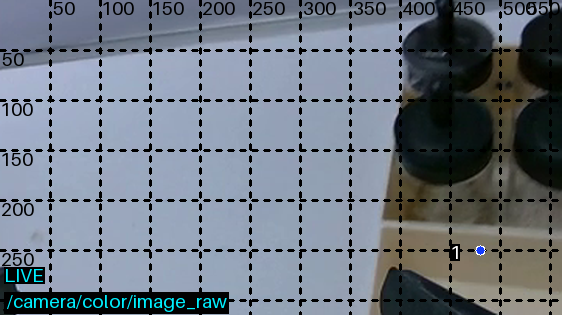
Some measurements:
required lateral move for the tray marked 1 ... right
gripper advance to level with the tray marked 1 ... 6.0 in
